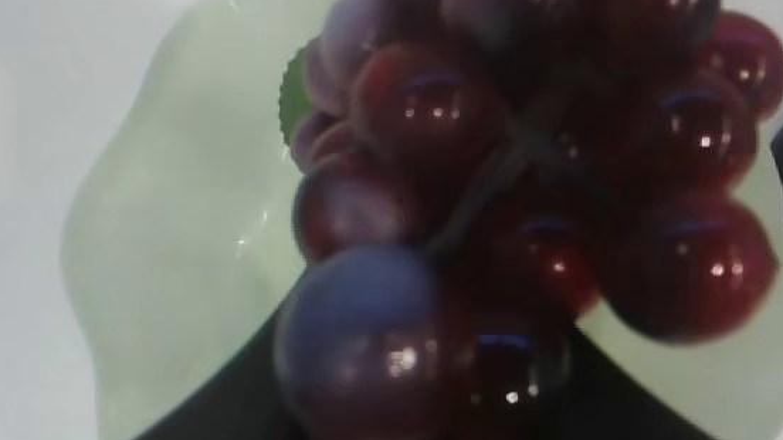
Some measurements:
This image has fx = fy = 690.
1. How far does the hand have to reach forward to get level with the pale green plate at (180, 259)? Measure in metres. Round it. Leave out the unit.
0.09
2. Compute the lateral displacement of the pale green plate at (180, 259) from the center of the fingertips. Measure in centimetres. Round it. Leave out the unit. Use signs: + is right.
-7
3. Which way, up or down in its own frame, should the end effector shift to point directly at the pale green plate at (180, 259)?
down
